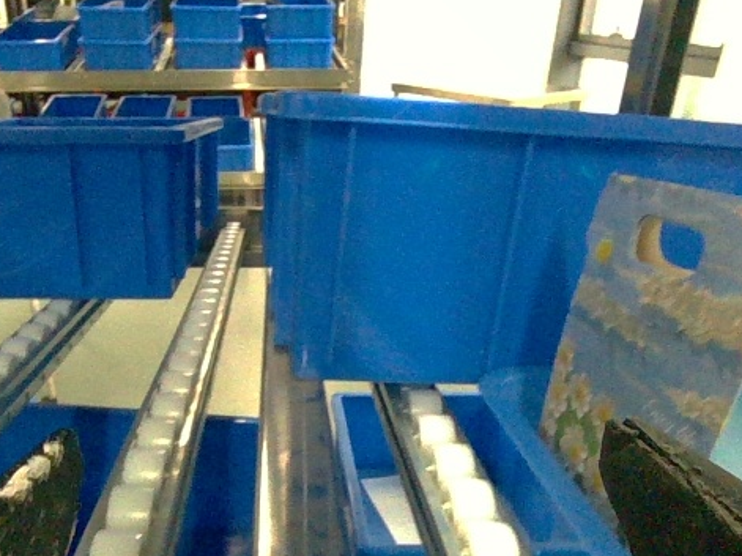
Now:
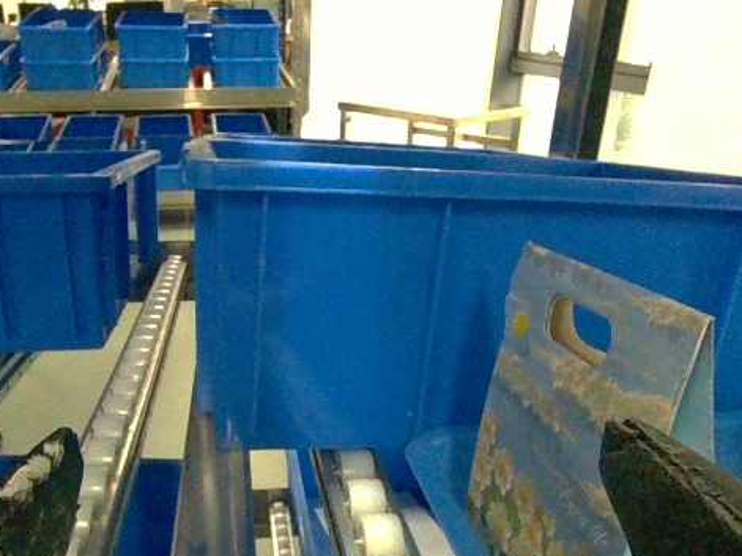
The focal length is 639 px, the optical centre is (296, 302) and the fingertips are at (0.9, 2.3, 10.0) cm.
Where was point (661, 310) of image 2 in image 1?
out of view
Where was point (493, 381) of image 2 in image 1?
[572, 311]
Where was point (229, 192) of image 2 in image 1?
[318, 123]
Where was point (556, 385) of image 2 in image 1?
[643, 301]
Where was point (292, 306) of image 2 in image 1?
[372, 238]
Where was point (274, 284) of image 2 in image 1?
[356, 216]
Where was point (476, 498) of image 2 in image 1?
[550, 426]
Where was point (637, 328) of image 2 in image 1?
[732, 234]
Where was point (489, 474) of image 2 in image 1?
[564, 401]
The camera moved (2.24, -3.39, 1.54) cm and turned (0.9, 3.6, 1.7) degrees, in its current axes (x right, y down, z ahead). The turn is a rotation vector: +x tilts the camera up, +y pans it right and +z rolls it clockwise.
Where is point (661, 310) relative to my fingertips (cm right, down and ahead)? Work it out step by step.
Match in image 1: out of view, so can't triangulate
Depth by eye ≈ 21.0 cm
Right of the camera = (x - centre x) * depth / focal length = (661 - 296) * 21.0 / 639 = 12.0 cm
Down from the camera = (y - centre y) * depth / focal length = (310 - 302) * 21.0 / 639 = 0.3 cm
From the fingertips = (right, down, depth) - fingertips = (12.0, 0.3, 21.0) - (0.9, 2.3, 10.0) = (11.1, -2.0, 11.0) cm
Would closing now pinch that exact spot? no
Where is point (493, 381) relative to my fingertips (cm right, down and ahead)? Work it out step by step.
Match in image 1: (572, 311)
Lens distortion: small
Without the rotation = (572, 311) rotated by (-0.9, -3.6, -1.7) degrees = (526, 313)
Parallax in y = 313 - 381 = -68 px
Pixels from centre = 313 - 302 = 11 px
Depth = (focal length * move down - pixels from centre * move ahead) / parallax = (639 * (-3.39) - 11 * 1.54) / (-68) = (-2166.21 - 16.94) / (-68) = -2183.15 / (-68) = 32.1 cm
Right of the camera = (x - centre x) * depth / focal length = (493 - 296) * 32.1 / 639 = 9.9 cm
Down from the camera = (y - centre y) * depth / focal length = (381 - 302) * 32.1 / 639 = 4.0 cm
From the fingertips = (right, down, depth) - fingertips = (9.9, 4.0, 32.1) - (0.9, 2.3, 10.0) = (9.0, 1.7, 22.1) cm
Would closing now pinch that exact spot? no
